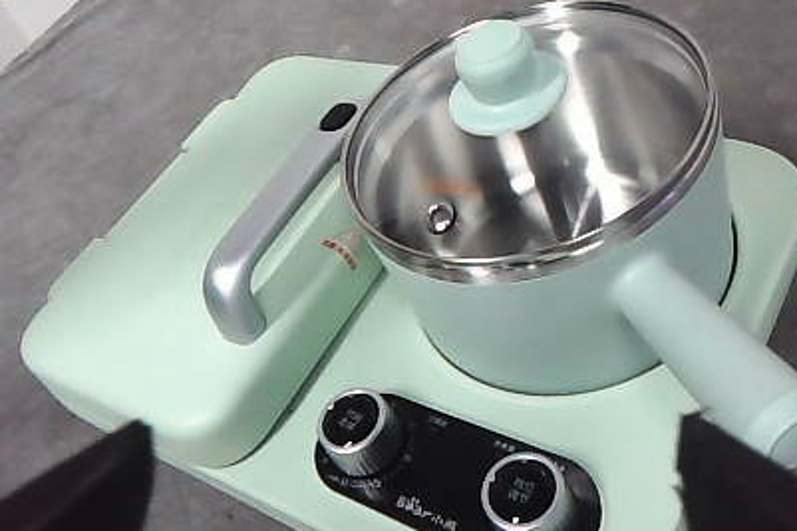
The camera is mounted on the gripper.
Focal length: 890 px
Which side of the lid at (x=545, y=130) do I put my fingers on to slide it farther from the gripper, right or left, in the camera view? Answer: Left.
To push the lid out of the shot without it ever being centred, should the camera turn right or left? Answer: Left.
